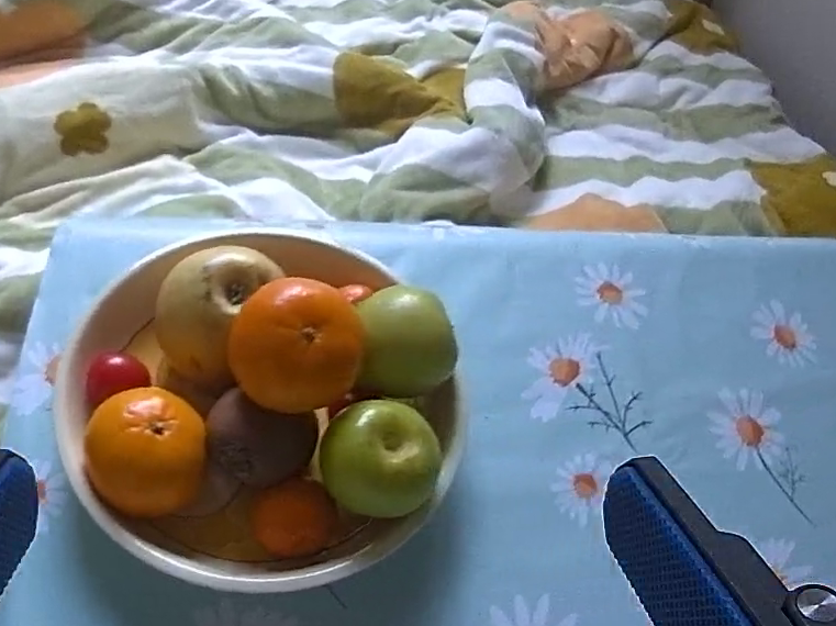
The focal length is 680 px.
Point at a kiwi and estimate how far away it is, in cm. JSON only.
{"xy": [258, 447], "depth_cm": 28.0}
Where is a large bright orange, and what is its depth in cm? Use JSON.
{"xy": [294, 348], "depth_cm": 27.3}
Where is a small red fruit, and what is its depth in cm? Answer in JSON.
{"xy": [111, 372], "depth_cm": 31.7}
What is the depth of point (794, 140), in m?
0.800
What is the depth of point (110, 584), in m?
0.279
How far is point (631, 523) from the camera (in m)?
0.098
